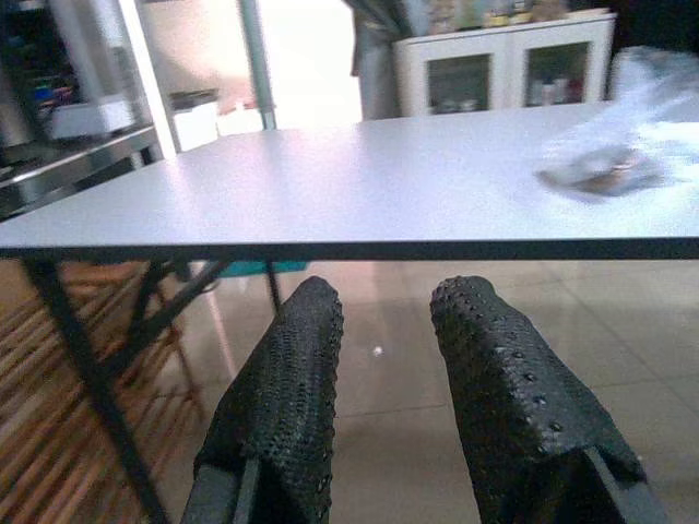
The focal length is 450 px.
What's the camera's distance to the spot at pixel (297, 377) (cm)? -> 6.5 cm
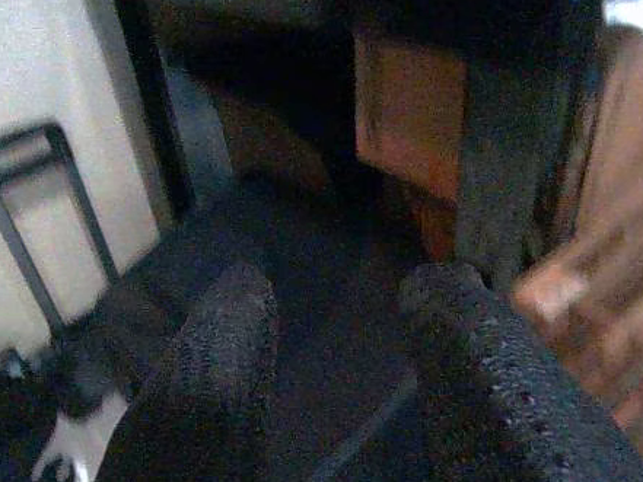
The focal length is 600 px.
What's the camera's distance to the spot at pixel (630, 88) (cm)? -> 49.0 cm
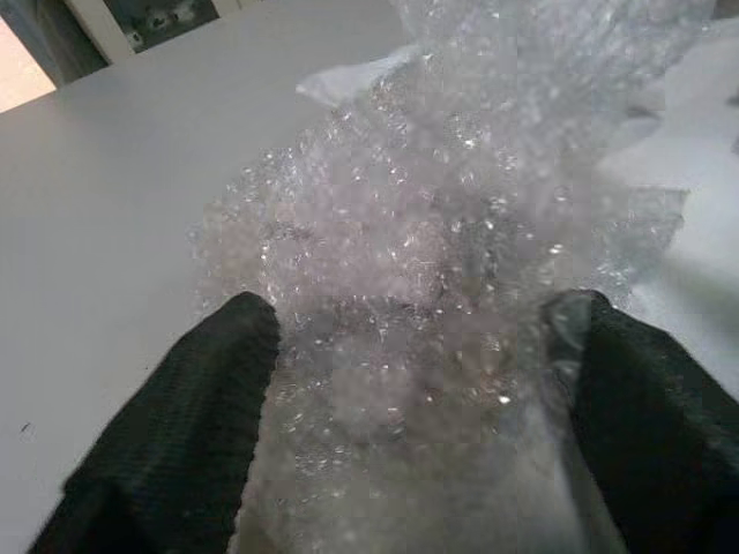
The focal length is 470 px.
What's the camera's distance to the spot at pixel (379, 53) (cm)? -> 28.3 cm
